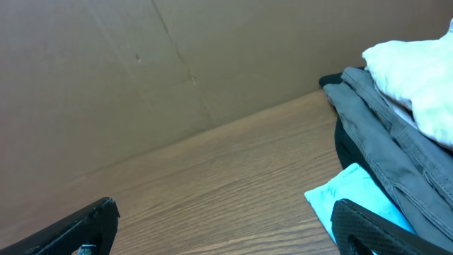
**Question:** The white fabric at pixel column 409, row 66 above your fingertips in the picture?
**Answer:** Yes.

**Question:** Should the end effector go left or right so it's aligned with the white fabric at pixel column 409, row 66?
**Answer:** Right, that's it.

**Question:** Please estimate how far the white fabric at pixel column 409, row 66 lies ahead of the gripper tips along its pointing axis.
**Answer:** 295 millimetres from the fingertips.

